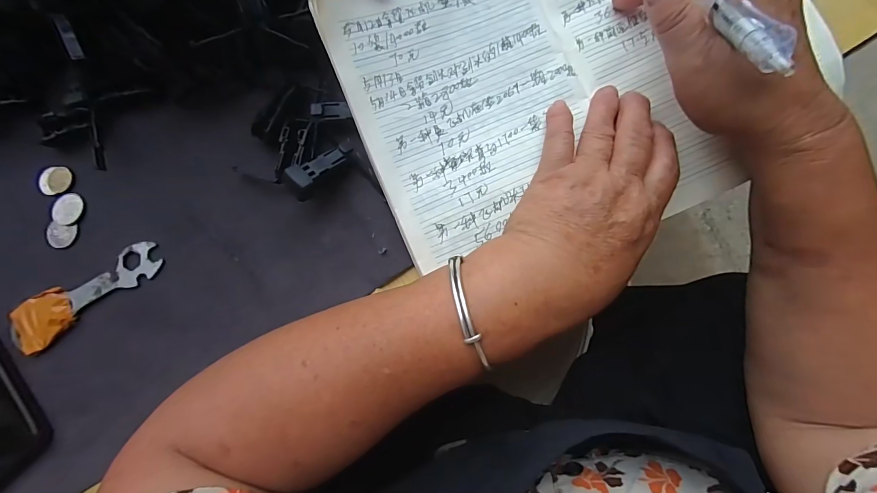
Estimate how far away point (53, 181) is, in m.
0.30
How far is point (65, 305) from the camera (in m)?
0.28
